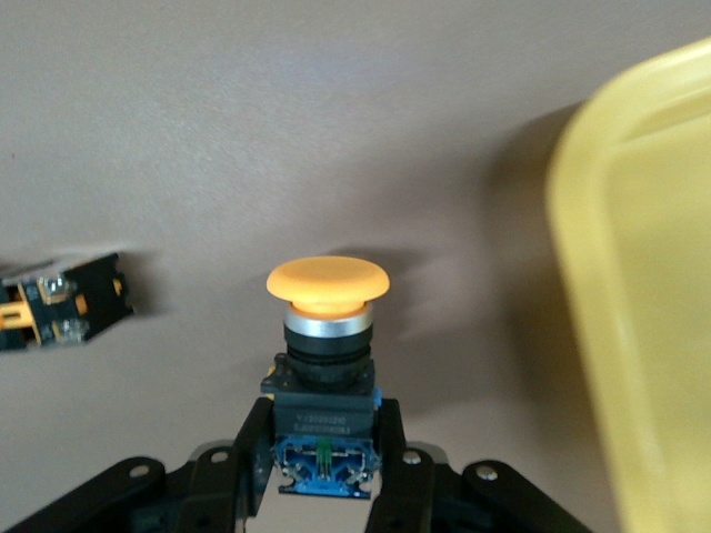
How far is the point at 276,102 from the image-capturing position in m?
0.162

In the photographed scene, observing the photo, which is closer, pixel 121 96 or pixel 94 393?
pixel 121 96

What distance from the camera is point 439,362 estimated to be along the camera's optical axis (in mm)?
182

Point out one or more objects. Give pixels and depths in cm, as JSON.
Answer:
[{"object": "yellow button", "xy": [327, 333], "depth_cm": 12.6}]

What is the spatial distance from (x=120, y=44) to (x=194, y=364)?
0.134 meters

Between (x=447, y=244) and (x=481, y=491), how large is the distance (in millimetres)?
92

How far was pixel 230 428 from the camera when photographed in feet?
0.660

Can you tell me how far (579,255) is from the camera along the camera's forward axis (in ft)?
0.445

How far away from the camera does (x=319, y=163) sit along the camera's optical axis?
16.6 centimetres

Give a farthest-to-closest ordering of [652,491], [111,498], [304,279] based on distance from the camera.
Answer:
[652,491], [304,279], [111,498]

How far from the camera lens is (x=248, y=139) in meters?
0.166

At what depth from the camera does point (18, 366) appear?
20.4 centimetres

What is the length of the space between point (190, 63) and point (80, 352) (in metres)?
0.139

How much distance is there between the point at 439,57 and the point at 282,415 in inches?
5.21

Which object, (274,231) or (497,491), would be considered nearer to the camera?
(497,491)

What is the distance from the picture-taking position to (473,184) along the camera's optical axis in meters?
0.162

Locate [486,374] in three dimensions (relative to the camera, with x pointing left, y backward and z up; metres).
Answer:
(-0.054, -0.181, -0.045)

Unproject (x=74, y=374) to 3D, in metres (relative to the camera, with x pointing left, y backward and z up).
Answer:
(0.134, -0.202, -0.051)
